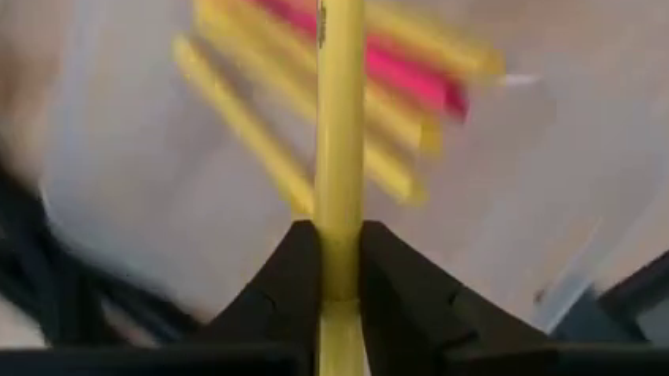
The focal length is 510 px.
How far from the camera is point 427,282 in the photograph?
7.9 cm

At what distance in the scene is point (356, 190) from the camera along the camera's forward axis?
0.098 metres

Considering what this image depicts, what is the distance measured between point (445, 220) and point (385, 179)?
48mm

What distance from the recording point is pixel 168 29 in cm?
24.4

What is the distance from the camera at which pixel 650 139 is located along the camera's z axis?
24.1 centimetres

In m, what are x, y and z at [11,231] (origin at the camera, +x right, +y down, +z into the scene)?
(-0.193, 0.026, 0.292)

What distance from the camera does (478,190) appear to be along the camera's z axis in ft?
0.859

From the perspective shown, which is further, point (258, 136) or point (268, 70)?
point (258, 136)

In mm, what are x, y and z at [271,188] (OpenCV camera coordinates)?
(-34, 0, 275)

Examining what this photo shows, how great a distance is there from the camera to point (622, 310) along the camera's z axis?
0.278m

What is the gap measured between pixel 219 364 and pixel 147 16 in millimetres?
244

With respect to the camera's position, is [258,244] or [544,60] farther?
[258,244]

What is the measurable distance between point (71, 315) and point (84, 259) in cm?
3.3

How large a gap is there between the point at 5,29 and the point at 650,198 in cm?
33.6

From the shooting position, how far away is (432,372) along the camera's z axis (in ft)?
0.207

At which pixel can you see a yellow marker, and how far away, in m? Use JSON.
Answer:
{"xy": [337, 109], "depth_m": 0.097}

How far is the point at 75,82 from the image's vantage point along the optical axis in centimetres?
26.3

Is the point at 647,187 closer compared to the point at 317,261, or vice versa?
the point at 317,261
